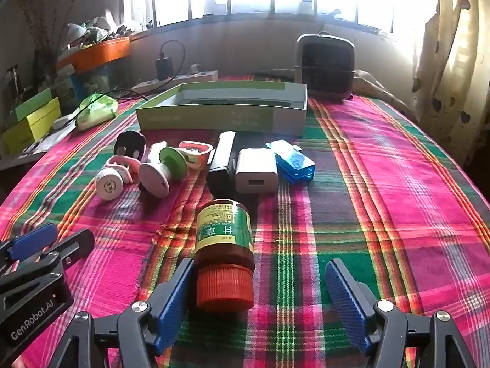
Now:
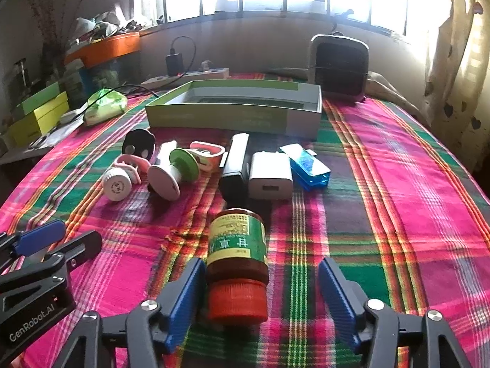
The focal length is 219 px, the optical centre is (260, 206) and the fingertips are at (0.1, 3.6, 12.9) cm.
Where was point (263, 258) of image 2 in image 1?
[248, 245]
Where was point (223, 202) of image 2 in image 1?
[211, 197]
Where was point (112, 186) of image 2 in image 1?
[104, 185]
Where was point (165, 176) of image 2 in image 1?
[155, 173]
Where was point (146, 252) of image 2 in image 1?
[137, 246]
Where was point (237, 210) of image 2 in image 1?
[223, 200]
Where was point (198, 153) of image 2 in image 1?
[187, 152]
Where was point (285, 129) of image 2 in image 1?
[271, 127]
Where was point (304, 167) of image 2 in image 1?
[289, 161]
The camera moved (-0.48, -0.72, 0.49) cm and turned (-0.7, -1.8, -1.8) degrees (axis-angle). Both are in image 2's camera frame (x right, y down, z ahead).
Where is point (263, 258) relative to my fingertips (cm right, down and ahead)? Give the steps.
Match in image 1: (248, 245)
Lens distortion: small
Corrected for the turn = (248, 245) rotated by (0.7, 1.8, 1.8) degrees = (254, 242)
Parallax in y = 242 - 258 = -16 px
Pixels from centre = 242 - 206 = 36 px
Depth = (focal length * move down - pixels from centre * move ahead) / parallax = (219 * (-0.72) - 36 * 0.49) / (-16) = (-157.68 - 17.64) / (-16) = -175.32 / (-16) = 11.0 cm
Right of the camera = (x - centre x) * depth / focal length = (263 - 260) * 11.0 / 219 = 0.2 cm
Down from the camera = (y - centre y) * depth / focal length = (258 - 206) * 11.0 / 219 = 2.6 cm
From the fingertips = (right, down, depth) - fingertips = (0.2, 2.6, 11.0) - (0.1, 3.6, 12.9) = (0.1, -1.0, -1.9) cm
Would the fingertips close on that exact spot? maybe
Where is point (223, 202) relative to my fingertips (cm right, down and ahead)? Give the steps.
Match in image 1: (211, 197)
Lens distortion: small
Corrected for the turn = (211, 197) rotated by (0.7, 1.8, 1.8) degrees = (218, 193)
Parallax in y = 193 - 202 = -9 px, too small to triangulate
Estimated depth ≈ 16.7 cm
Right of the camera = (x - centre x) * depth / focal length = (223 - 260) * 16.7 / 219 = -2.8 cm
Down from the camera = (y - centre y) * depth / focal length = (202 - 206) * 16.7 / 219 = -0.3 cm
From the fingertips = (right, down, depth) - fingertips = (-2.8, -0.3, 16.7) - (0.1, 3.6, 12.9) = (-2.9, -3.9, 3.8) cm
Would the fingertips close on that exact spot? no
